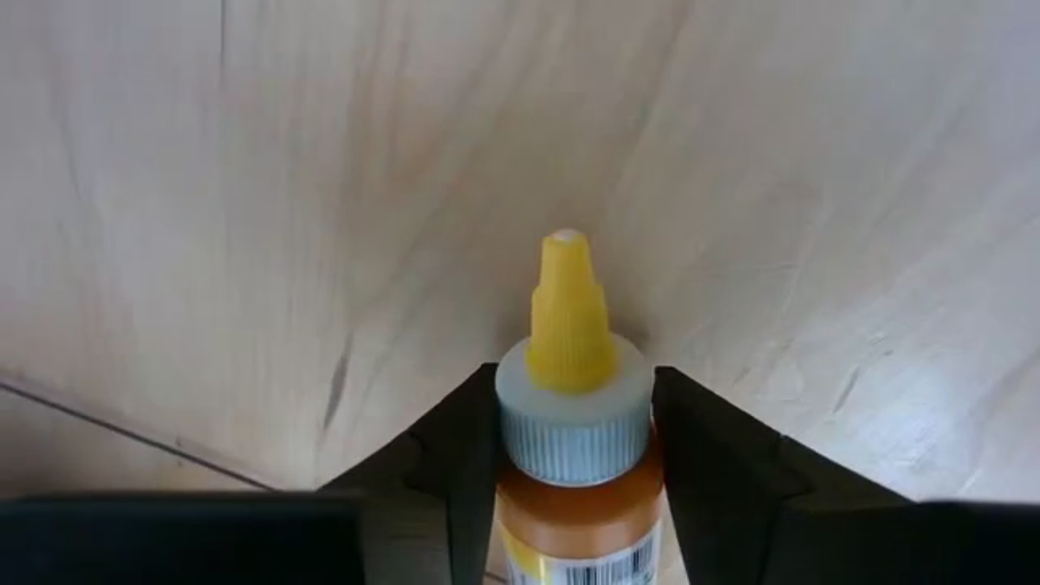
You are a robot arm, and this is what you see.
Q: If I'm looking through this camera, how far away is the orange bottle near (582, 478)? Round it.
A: About 9 centimeters
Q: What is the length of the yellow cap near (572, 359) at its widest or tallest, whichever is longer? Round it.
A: About 3 centimeters
